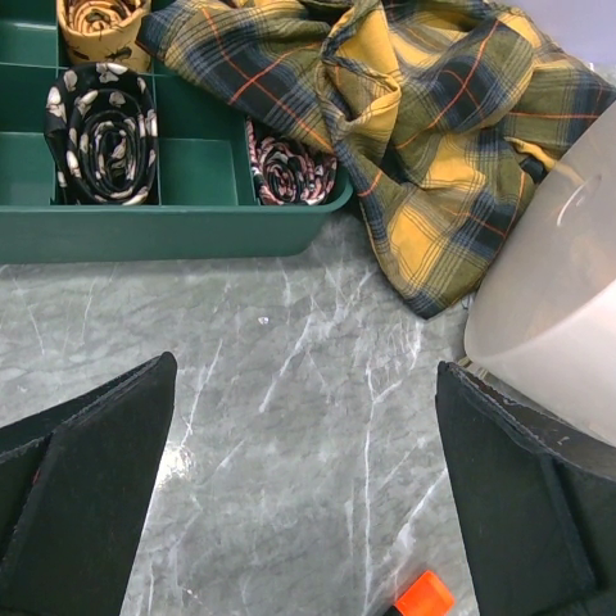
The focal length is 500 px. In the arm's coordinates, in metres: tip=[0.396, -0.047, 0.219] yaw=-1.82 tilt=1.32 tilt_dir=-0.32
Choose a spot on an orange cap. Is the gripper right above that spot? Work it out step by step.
Orange cap: at (426, 597)
Going straight down, the gripper lands at: (235, 463)
Offset right in the picture: about 0.125 m
Offset up in the picture: about -0.079 m
Picture right, in the arm's axes = (cos(yaw), sin(yaw)) = (cos(-1.82), sin(-1.82)) = (-0.247, -0.969)
Picture up, in the arm's axes = (-sin(yaw), cos(yaw)) = (0.969, -0.247)
Move = offset right * picture right + offset up * picture up = 0.125 * (-0.247, -0.969) + (-0.079) * (0.969, -0.247) = (-0.107, -0.102) m
Target = tip + move = (0.396, -0.047) + (-0.107, -0.102) = (0.289, -0.149) m
Length of the move = sqrt((-0.107)^2 + (-0.102)^2) = 0.148 m
Lined up (within 0.02 m)? 0.148 >= 0.02, so no
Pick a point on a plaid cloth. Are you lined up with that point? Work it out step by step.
Plaid cloth: at (447, 103)
Going straight down, the gripper lands at: (235, 463)
Offset right in the picture: about 0.114 m
Offset up in the picture: about 0.231 m
Picture right, in the arm's axes = (cos(yaw), sin(yaw)) = (cos(-1.82), sin(-1.82)) = (-0.247, -0.969)
Picture up, in the arm's axes = (-sin(yaw), cos(yaw)) = (0.969, -0.247)
Move = offset right * picture right + offset up * picture up = 0.114 * (-0.247, -0.969) + 0.231 * (0.969, -0.247) = (0.196, -0.168) m
Target = tip + move = (0.396, -0.047) + (0.196, -0.168) = (0.592, -0.215) m
Length of the move = sqrt(0.196^2 + (-0.168)^2) = 0.258 m
Lined up (within 0.02 m)? 0.258 >= 0.02, so no
